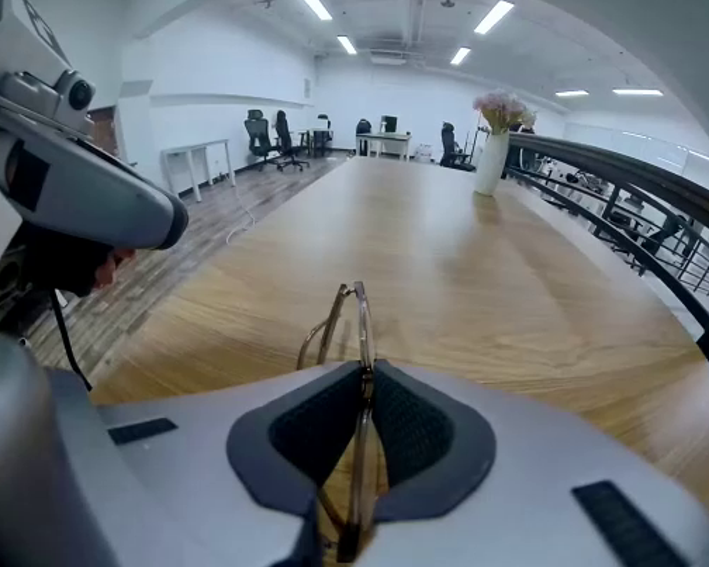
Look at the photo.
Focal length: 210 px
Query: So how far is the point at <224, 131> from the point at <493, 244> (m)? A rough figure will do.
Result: approximately 4.2 m
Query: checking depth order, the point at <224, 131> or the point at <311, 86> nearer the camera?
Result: the point at <224, 131>
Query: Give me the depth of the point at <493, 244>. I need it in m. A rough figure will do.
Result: approximately 0.3 m
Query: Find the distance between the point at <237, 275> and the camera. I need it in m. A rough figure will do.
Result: approximately 0.2 m
